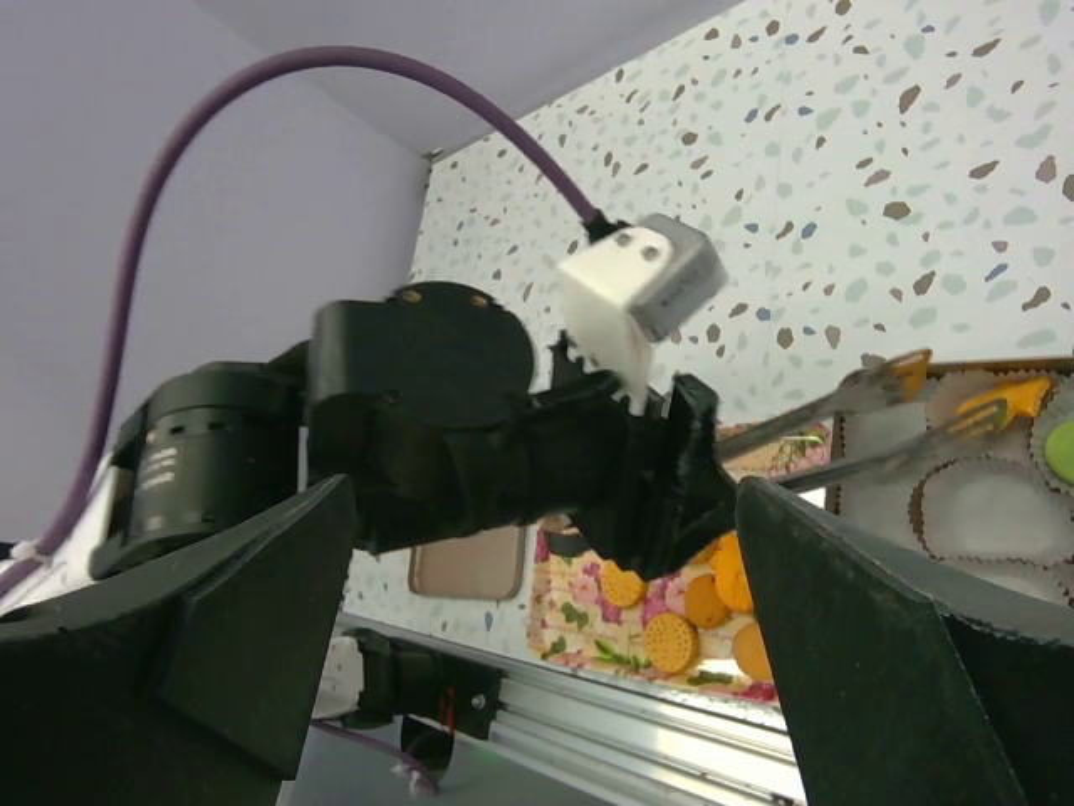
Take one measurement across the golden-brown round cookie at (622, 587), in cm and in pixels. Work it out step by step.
Real size ≈ 4.4 cm
Edge pixels: (601, 576), (642, 599)
Apparent size = sqrt((642 - 601)^2 + (599 - 576)^2) = 47 px
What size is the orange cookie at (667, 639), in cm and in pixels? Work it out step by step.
Real size ≈ 4.8 cm
Edge pixels: (650, 622), (692, 664)
Apparent size = sqrt((692 - 650)^2 + (664 - 622)^2) = 59 px
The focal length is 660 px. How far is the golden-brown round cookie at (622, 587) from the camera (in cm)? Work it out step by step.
Distance from the camera = focal length * real size / apparent size = 660 * 4.4 / 47 = 61.8 cm
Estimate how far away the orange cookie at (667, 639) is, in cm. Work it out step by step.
Distance from the camera = focal length * real size / apparent size = 660 * 4.8 / 59 = 53.7 cm
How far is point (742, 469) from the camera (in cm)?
55.1
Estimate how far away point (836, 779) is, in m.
0.098
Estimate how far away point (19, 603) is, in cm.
29.5
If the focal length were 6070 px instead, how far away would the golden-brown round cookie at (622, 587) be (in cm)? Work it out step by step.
Distance from the camera = focal length * real size / apparent size = 6070 * 4.4 / 47 = 568.3 cm
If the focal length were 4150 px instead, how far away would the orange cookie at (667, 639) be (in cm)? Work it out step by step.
Distance from the camera = focal length * real size / apparent size = 4150 * 4.8 / 59 = 337.6 cm
